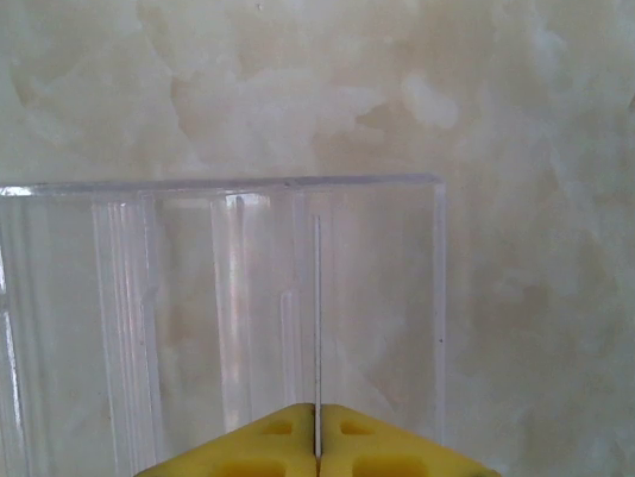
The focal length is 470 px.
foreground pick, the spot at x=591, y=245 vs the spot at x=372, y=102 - the spot at x=372, y=102
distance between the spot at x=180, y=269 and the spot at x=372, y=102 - 3.5 in
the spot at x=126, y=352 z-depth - 6.0 in
